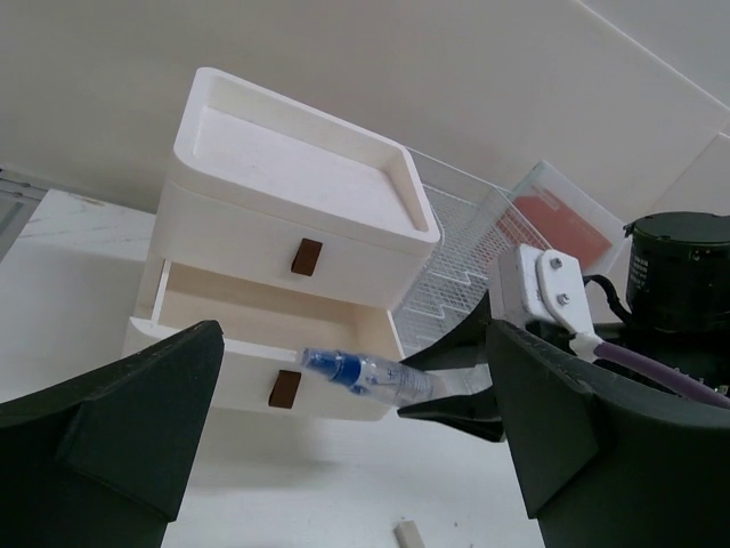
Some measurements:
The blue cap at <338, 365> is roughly 1.8 centimetres across.
